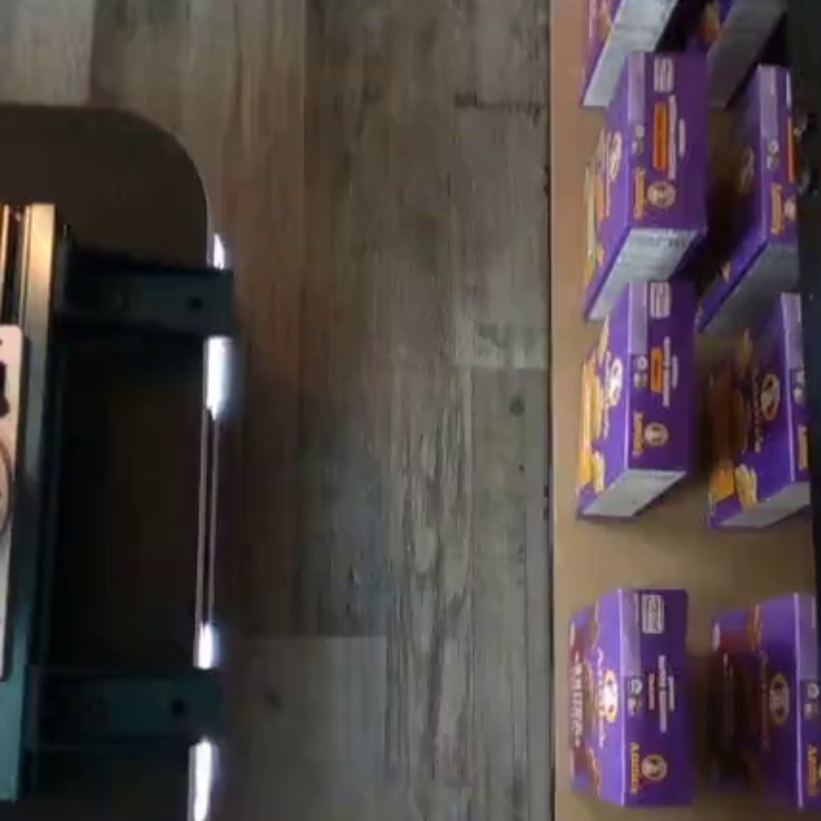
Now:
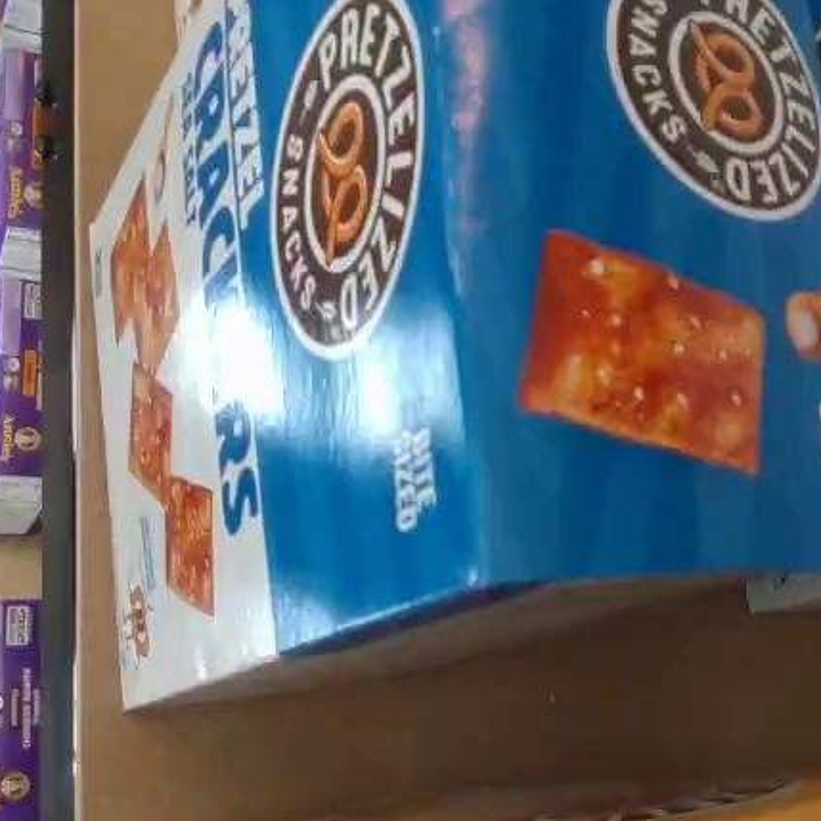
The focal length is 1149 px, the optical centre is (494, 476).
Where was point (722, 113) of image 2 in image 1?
out of view
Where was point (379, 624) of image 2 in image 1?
out of view
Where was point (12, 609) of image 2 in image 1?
[647, 598]
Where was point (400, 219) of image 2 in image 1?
out of view
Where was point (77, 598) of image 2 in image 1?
out of view
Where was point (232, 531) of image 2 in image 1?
out of view
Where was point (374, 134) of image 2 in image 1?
out of view
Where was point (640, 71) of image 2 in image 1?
out of view
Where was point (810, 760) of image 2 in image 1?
out of view
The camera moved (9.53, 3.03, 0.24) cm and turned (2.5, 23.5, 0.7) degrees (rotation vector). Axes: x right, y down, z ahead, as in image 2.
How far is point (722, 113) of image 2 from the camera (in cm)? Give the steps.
Match in image 1: out of view, so can't triangulate
Estimated depth ≈ 16.3 cm
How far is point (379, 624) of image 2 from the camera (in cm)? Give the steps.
Match in image 1: out of view, so can't triangulate
Estimated depth ≈ 16.3 cm
